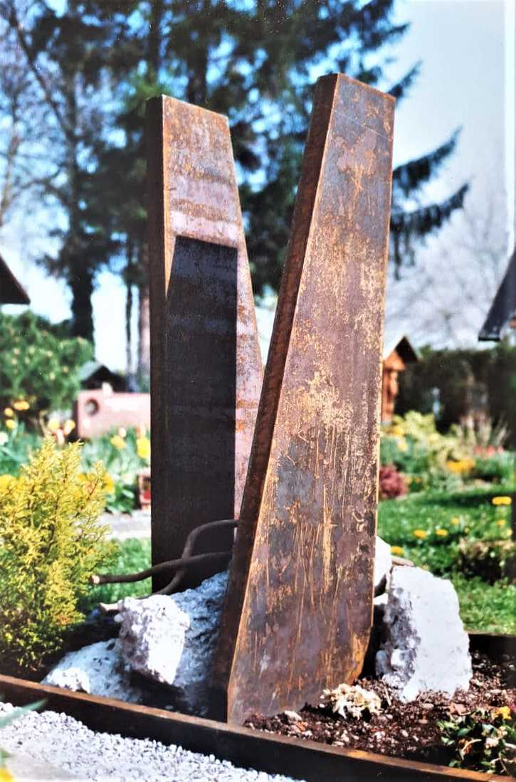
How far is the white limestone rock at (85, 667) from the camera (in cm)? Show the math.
Endpoints: (41, 682), (140, 701)
Physical span ≈ 37.2 cm
Span in pixels = √((140 - 41)² + (701 - 682)²) = 101 px
Focal length ≈ 860 px
Depth = focal length × physical span / span in pixels = 860 × 37.2 / 101 = 316.8 cm
